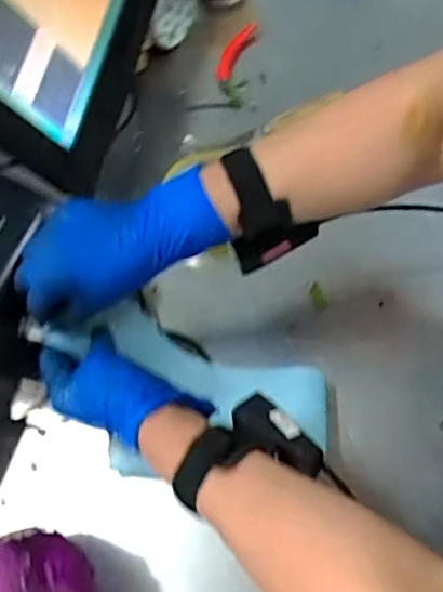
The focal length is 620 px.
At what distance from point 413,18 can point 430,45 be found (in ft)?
0.14

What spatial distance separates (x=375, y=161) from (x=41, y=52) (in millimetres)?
308

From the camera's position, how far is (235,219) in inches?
17.07

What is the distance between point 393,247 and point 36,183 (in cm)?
34.1

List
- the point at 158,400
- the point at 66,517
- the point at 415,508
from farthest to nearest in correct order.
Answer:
1. the point at 66,517
2. the point at 415,508
3. the point at 158,400

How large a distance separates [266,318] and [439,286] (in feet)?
0.57

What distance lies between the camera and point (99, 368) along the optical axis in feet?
1.48

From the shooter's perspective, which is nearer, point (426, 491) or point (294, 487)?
point (294, 487)

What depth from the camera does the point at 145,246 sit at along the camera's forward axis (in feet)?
1.44

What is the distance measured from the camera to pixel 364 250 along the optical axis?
0.61m

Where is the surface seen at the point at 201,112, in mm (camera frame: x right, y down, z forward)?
(-21, -210, 711)

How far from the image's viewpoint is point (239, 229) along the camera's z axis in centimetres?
44.5

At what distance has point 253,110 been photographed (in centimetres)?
71.6

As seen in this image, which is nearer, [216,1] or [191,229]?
[191,229]

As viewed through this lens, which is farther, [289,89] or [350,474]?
[289,89]

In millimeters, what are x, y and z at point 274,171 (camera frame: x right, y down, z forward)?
(37, -85, 421)

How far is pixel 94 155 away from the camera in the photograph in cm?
69.1

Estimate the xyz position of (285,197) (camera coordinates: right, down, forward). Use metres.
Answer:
(0.045, -0.068, 0.425)

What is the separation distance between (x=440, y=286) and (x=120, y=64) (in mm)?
398

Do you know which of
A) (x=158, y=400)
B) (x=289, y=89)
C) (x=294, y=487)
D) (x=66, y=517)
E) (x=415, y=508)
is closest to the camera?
(x=294, y=487)

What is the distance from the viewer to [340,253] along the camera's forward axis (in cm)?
60.5

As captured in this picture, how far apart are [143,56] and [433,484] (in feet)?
1.77

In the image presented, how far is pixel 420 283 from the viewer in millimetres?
598
